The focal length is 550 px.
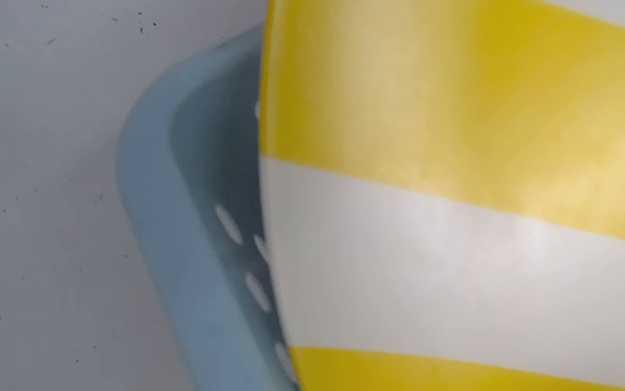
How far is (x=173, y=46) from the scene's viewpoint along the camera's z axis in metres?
0.237

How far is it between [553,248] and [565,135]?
0.019 m

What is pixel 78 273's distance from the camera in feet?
0.689

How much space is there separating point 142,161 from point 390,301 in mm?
46

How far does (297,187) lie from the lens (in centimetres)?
10.0

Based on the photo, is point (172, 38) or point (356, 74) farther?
point (172, 38)

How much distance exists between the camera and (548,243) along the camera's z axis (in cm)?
9.6

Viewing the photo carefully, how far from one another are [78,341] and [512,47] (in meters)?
0.166

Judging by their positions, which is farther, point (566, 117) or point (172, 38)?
point (172, 38)

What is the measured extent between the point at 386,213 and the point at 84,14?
18.9cm

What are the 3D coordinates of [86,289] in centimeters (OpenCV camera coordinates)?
(-7.0, 3.2, 20.7)

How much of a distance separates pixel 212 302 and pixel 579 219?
0.216 ft

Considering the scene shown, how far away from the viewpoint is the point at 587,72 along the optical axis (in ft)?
0.306

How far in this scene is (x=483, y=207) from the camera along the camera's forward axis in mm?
96

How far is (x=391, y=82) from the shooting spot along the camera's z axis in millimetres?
96

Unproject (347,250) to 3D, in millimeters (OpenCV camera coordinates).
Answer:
(7, 9, 99)

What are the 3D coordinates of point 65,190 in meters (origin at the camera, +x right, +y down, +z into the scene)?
(-0.079, 0.002, 0.224)

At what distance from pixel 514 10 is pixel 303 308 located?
60 mm

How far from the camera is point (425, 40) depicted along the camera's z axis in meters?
0.095

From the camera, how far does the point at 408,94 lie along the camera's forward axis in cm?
9.6
